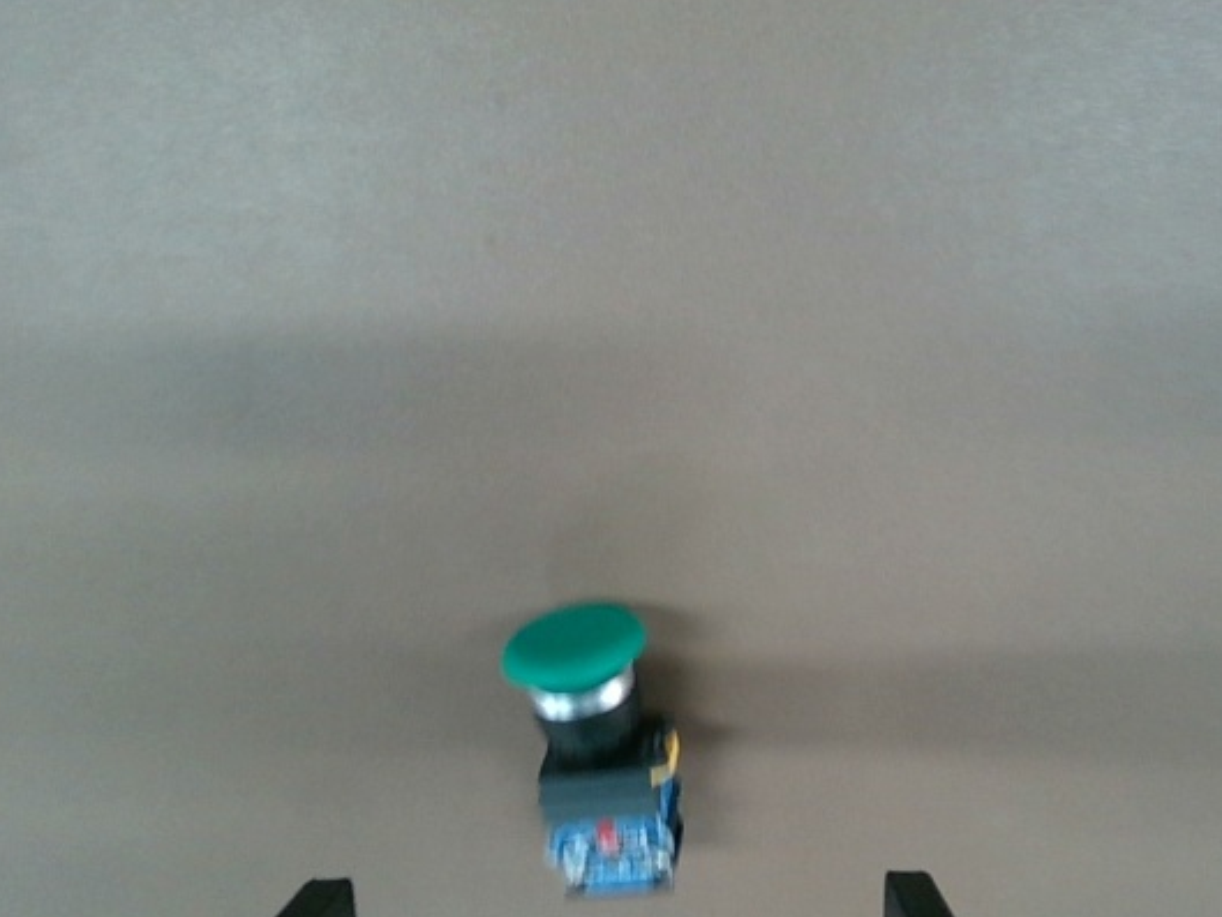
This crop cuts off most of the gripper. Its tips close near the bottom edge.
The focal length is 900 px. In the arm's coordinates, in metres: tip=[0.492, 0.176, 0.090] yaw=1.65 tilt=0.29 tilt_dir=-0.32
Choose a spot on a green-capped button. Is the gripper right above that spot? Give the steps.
Green-capped button: pixel (569, 650)
Going straight down, the gripper lands at: (683, 658)
Gap right in the image ≈ -0.026 m
Gap up in the image ≈ 0.013 m
Image right, in the arm's axes = (cos(yaw), sin(yaw)) = (cos(1.65), sin(1.65)) = (-0.079, 0.997)
Image up, in the arm's axes = (-sin(yaw), cos(yaw)) = (-0.997, -0.079)
Move = gap right * image right + gap up * image up = -0.026 * (-0.079, 0.997) + 0.013 * (-0.997, -0.079) = (-0.011, -0.027) m
New position = tip + move = (0.492, 0.176) + (-0.011, -0.027) = (0.481, 0.149) m
Distance to move = sqrt((-0.011)^2 + (-0.027)^2) = 0.029 m
Lined up (within 0.02 m)? 0.029 >= 0.02, so no
